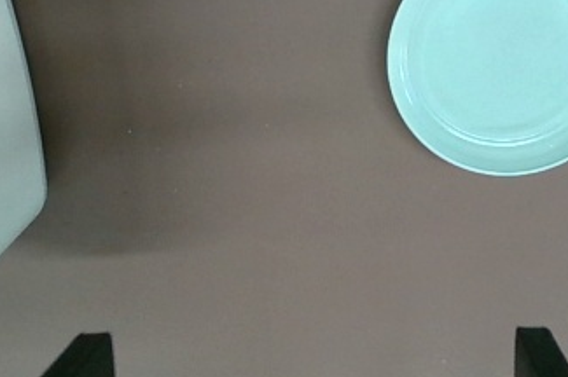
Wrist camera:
If you faced the camera, which of your ears, left or right, would be nearer to the plate at (518, 37)?
left
Would the plate at (518, 37) get closer to the centre if the camera's view shifted left?
no
